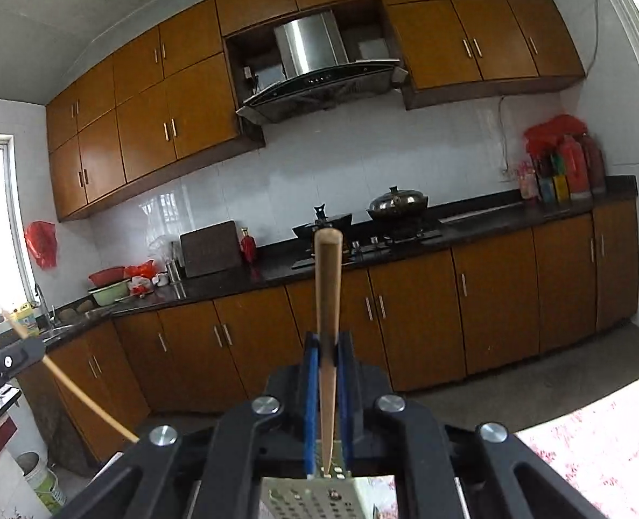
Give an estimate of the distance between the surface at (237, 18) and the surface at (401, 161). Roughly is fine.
roughly 4 feet

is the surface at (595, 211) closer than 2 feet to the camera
no

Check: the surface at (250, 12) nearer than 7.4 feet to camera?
yes

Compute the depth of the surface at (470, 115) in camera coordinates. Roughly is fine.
roughly 6 feet

